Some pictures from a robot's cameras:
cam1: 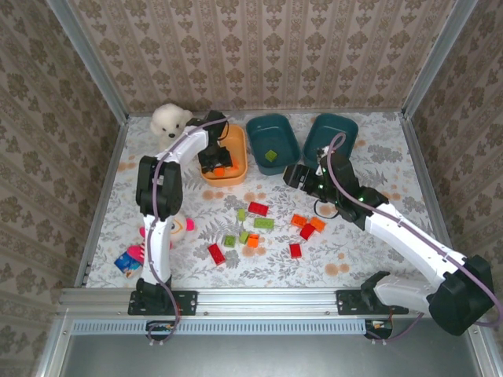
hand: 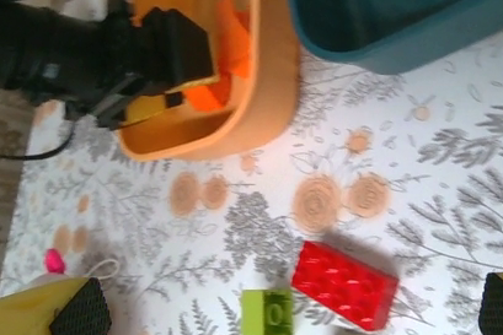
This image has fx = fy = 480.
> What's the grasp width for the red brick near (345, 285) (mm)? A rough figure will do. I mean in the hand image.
The red brick near (345, 285) measures 35 mm across.
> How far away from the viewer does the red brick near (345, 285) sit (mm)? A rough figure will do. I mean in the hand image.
The distance from the camera to the red brick near (345, 285) comes out to 288 mm.
